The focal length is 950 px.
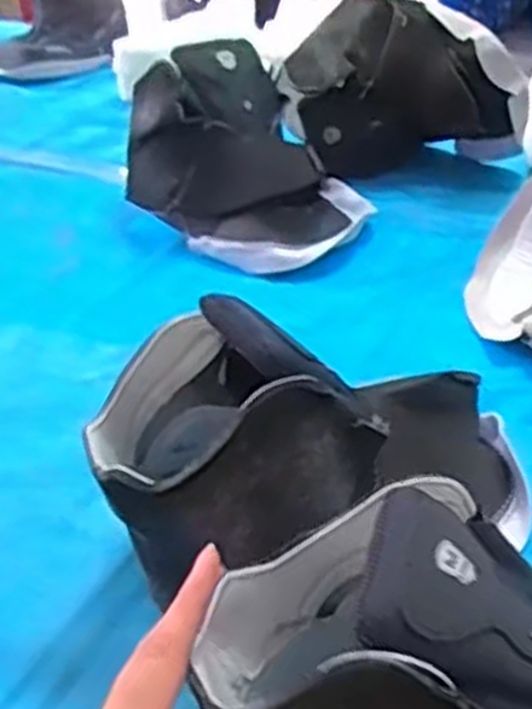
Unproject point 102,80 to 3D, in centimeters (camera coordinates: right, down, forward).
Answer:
(-21.2, -35.8, 135.1)

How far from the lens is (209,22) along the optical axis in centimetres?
138.7

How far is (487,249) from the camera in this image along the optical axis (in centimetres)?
82.5

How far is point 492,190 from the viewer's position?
1037 mm

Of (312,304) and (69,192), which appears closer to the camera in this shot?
(312,304)

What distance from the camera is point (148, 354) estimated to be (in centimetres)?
53.5

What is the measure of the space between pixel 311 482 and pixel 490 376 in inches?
10.42

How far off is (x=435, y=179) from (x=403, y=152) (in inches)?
1.87

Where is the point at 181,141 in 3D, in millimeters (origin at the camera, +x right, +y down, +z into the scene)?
(-72, -187, 892)

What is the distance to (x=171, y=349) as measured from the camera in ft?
1.770

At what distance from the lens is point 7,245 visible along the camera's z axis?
37.23 inches

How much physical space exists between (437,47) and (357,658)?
0.778 metres

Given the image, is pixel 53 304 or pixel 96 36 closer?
pixel 53 304

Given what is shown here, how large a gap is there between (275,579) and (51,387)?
382 millimetres

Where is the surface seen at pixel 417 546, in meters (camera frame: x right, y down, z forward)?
(0.055, 0.070, 0.336)

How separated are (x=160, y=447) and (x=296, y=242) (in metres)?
0.342

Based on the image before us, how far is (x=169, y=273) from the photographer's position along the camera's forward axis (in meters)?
0.871

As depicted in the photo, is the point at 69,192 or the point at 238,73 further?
the point at 69,192

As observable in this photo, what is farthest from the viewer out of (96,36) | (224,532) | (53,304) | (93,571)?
(96,36)

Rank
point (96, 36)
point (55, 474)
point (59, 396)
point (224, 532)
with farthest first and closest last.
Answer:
point (96, 36), point (59, 396), point (55, 474), point (224, 532)

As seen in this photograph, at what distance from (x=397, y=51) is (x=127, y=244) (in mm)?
327

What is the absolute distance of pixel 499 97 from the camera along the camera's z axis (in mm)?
933

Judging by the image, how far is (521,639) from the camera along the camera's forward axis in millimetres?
331
